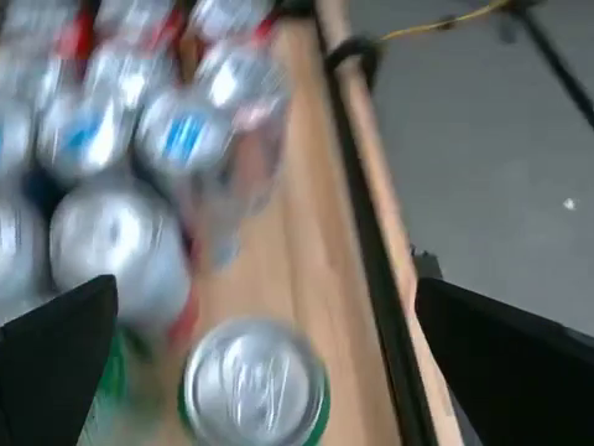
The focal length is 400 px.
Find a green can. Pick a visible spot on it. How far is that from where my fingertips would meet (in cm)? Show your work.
Where the fingertips would meet: pixel (278, 291), depth ≈ 10.9 cm
Green can: pixel (254, 379), depth ≈ 15.7 cm
Forward = object depth − fingertip depth = 15.7 − 10.9 = 4.8 cm
Right of the fingertips ≈ -0.5 cm
Down from the fingertips ≈ 4.3 cm
Total distance = √(forward² + right² + down²) = √(4.8² + (-0.5)² + 4.3²) = 6.5 cm
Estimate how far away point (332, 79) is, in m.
0.484
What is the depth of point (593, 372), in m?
0.060
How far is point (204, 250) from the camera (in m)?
0.289
